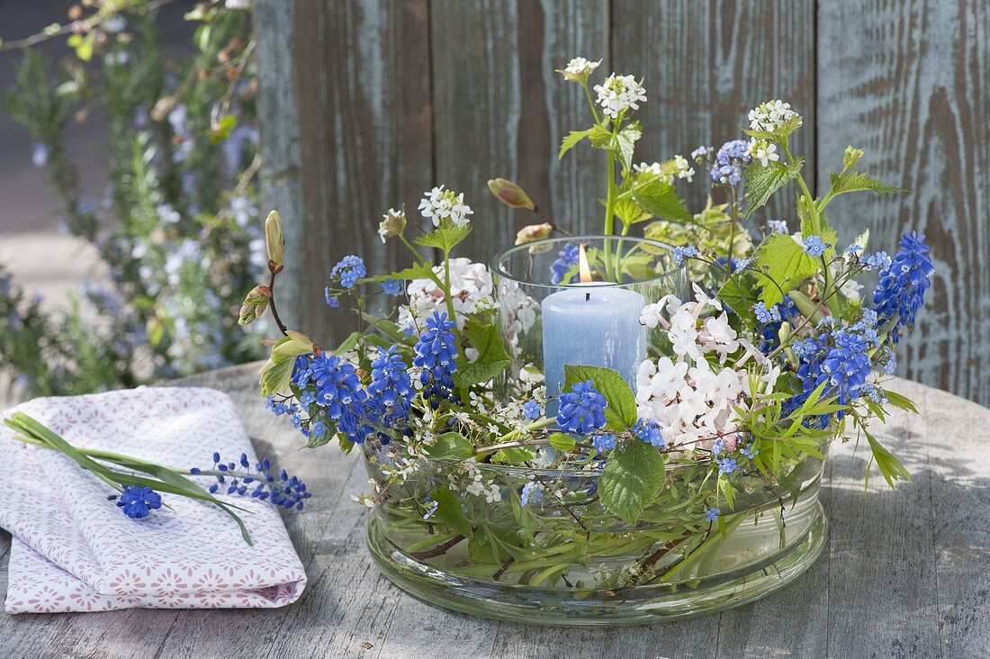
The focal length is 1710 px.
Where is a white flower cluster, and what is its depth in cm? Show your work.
Pixel: (691, 374)
Endpoints: (693, 446), (695, 284)
Size in the image = sqrt((695 - 693)^2 + (446 - 284)^2) = 162 px
Real size ≈ 8.8 cm
Distance from the camera = focal length * real size / size in the image = 1710 * 8.8 / 162 = 92.9 cm
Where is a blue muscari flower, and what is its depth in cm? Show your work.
Pixel: (904, 284)
Endpoints: (891, 340), (922, 234)
Size in the image = sqrt((922 - 891)^2 + (340 - 234)^2) = 110 px
Real size ≈ 6.3 cm
Distance from the camera = focal length * real size / size in the image = 1710 * 6.3 / 110 = 97.9 cm
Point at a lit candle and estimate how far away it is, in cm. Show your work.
Pixel: (592, 328)
Endpoints: (544, 360), (642, 296)
Size in the image = sqrt((642 - 544)^2 + (360 - 296)^2) = 117 px
Real size ≈ 6.6 cm
Distance from the camera = focal length * real size / size in the image = 1710 * 6.6 / 117 = 96.5 cm
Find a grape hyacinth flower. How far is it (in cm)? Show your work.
Pixel: (256, 482)
Endpoints: (190, 469), (310, 495)
Size in the image = sqrt((310 - 190)^2 + (495 - 469)^2) = 123 px
Real size ≈ 7.9 cm
Distance from the camera = focal length * real size / size in the image = 1710 * 7.9 / 123 = 109.8 cm
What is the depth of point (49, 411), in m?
1.188
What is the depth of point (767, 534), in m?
0.979
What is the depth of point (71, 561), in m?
0.996
